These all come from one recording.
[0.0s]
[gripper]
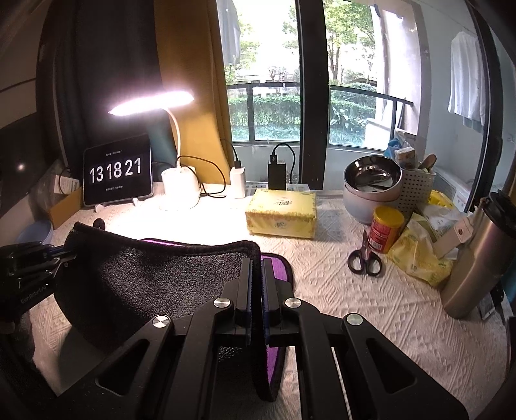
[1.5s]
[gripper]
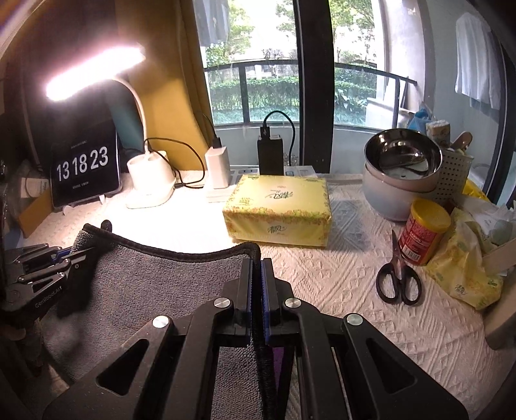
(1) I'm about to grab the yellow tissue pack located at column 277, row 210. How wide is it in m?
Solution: 0.119
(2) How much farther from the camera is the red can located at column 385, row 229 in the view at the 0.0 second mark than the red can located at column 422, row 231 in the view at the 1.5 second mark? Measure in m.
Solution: 0.109
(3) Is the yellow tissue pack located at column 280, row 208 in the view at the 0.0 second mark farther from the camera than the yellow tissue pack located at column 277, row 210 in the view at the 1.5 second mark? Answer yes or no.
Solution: Yes
